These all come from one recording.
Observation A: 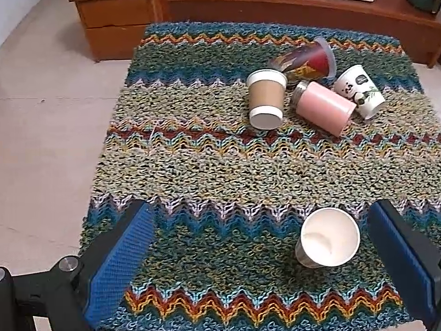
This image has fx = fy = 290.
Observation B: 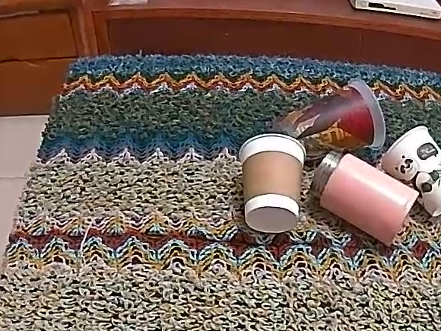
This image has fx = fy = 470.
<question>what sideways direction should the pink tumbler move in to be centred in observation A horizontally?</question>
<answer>left</answer>
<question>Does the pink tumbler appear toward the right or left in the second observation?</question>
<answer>right</answer>
